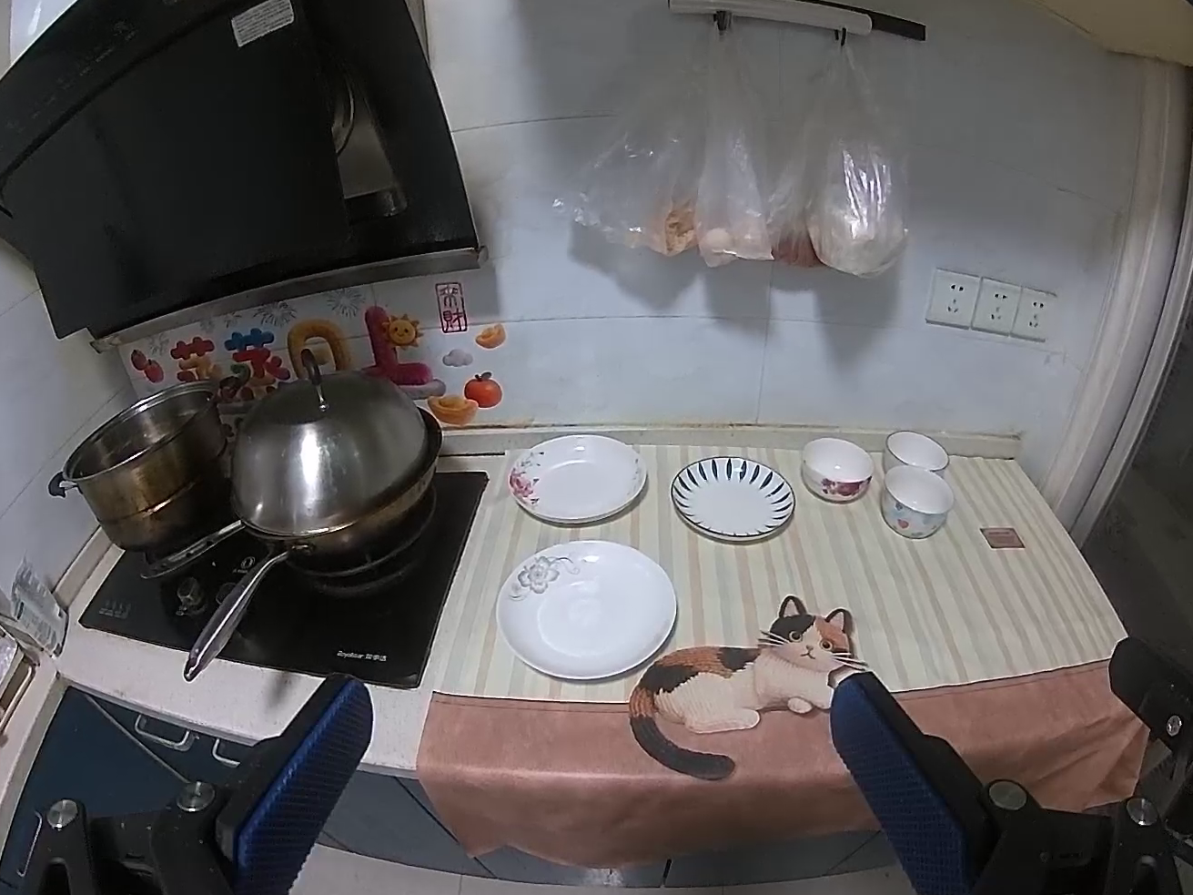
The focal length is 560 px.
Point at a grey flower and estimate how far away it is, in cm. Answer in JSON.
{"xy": [586, 610], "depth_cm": 66.4}
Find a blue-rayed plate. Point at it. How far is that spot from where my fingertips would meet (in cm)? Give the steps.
Where the fingertips would meet: pixel (595, 656), depth ≈ 13.1 cm
Blue-rayed plate: pixel (733, 497), depth ≈ 80.8 cm
Forward = object depth − fingertip depth = 80.8 − 13.1 = 67.7 cm
Right of the fingertips ≈ 20.2 cm
Down from the fingertips ≈ -5.4 cm
Straight-line distance = √(forward² + right² + down²) = √(67.7² + 20.2² + (-5.4)²) = 70.9 cm
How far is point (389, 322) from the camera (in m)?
0.793
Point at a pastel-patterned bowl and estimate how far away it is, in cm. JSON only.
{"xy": [918, 502], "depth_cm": 69.2}
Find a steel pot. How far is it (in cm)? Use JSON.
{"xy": [145, 462], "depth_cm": 59.8}
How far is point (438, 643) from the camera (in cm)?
63.4
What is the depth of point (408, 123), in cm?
47.8
